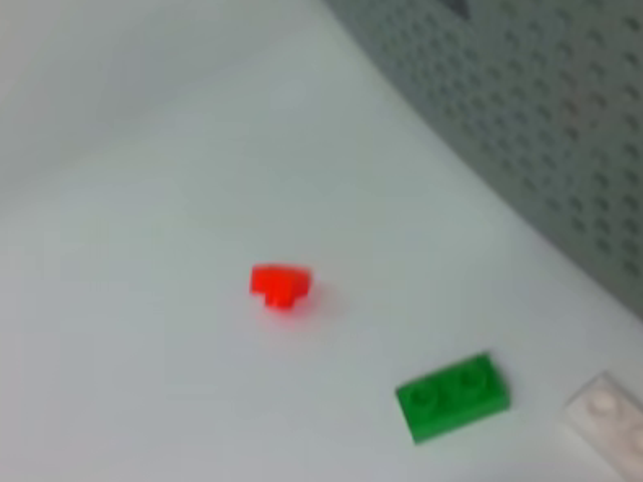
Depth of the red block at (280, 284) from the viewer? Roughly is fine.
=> The camera is separated from the red block at (280, 284) by 34 centimeters.
